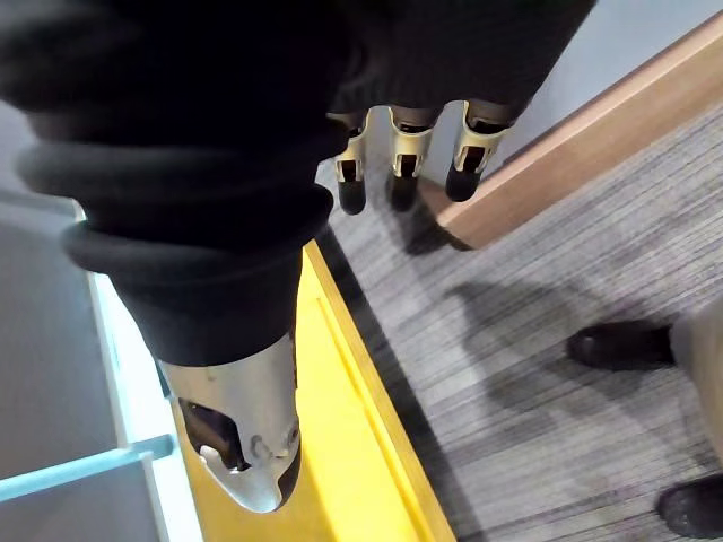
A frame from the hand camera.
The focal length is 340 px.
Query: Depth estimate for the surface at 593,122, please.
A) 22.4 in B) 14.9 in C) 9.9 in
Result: B
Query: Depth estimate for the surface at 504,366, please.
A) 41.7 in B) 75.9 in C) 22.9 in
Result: C
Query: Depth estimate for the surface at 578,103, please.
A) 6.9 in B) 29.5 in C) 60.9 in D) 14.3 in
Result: D
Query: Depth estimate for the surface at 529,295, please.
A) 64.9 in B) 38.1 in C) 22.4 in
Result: C
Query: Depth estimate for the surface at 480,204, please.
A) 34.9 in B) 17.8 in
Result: B
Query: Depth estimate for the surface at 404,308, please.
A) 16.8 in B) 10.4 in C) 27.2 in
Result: C
